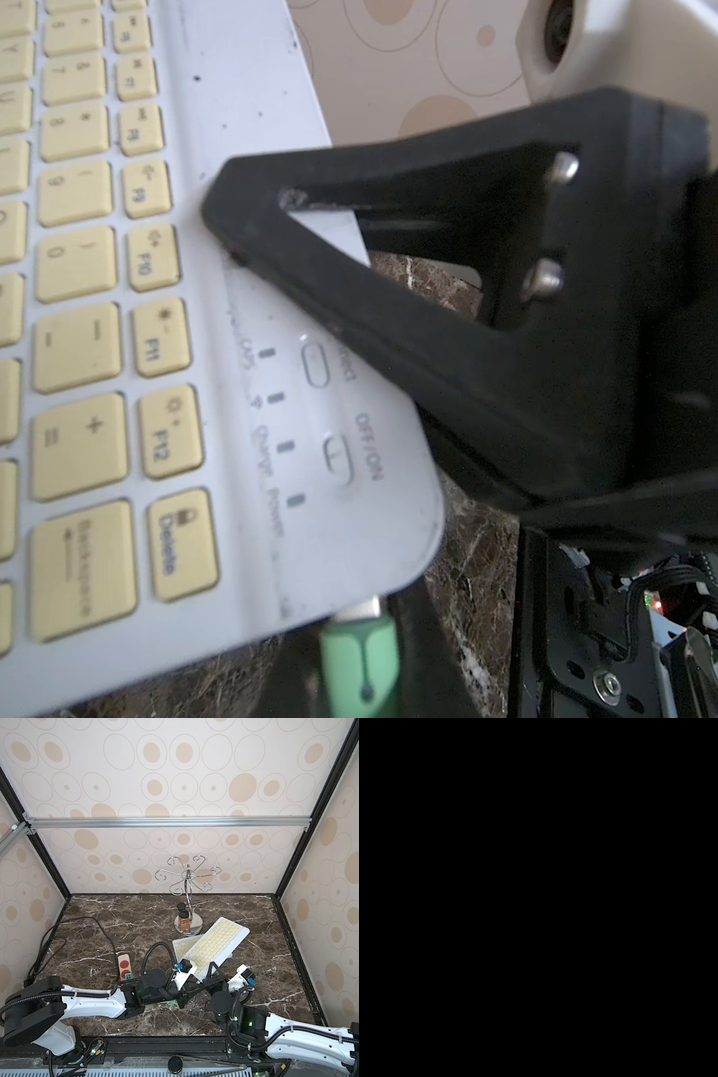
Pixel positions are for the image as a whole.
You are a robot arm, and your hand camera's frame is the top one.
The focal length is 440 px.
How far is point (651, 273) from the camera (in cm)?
6.3
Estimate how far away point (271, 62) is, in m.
0.112
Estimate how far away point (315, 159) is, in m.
0.089
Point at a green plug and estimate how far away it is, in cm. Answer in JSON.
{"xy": [359, 657], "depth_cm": 6.4}
